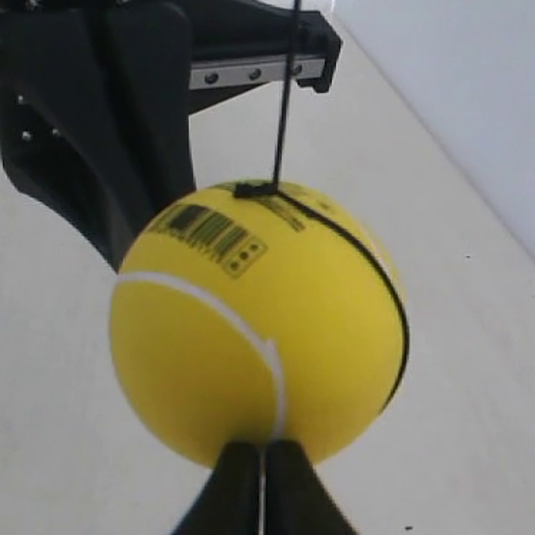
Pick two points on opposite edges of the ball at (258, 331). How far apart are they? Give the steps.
Actual size ~ 4.2 cm
Edge pixels: (255, 197), (261, 446)
Apparent size = sqrt((261 - 255)**2 + (446 - 197)**2) = 249 px
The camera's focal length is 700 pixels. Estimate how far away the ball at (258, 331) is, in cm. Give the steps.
Distance = focal length * actual size / apparent size = 700 * 4.2 / 249 = 11.8 cm
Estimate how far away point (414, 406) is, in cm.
31.9
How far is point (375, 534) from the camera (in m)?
0.262
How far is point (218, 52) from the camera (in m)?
0.187
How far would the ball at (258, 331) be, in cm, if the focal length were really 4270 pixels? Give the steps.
Distance = focal length * actual size / apparent size = 4270 * 4.2 / 249 = 72.0 cm
